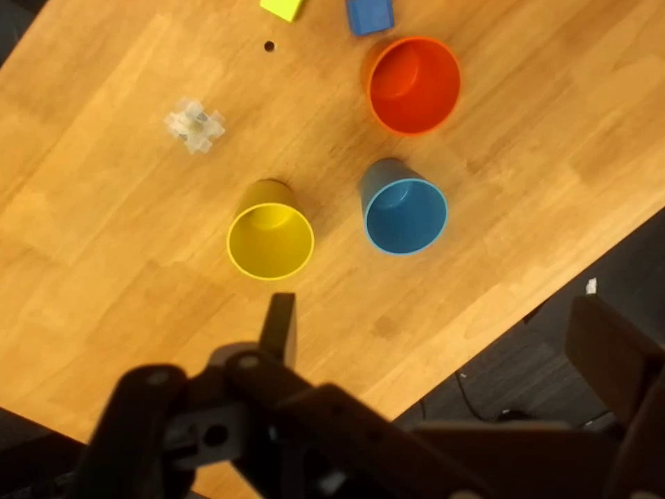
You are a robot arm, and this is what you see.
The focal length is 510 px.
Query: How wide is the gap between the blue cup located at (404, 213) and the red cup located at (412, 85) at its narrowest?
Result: Around 0.03 m
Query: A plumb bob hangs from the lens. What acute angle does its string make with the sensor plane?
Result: Around 60 deg
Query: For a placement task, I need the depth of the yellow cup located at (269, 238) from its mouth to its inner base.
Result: Around 0.08 m
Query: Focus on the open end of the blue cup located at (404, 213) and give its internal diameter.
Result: Around 0.07 m
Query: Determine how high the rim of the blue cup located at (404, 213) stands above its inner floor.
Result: Around 0.08 m
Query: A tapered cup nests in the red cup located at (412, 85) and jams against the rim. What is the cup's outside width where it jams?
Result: Around 0.07 m
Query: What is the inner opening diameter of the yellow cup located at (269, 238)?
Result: Around 0.07 m
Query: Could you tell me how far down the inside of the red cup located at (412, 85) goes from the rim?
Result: Around 0.08 m
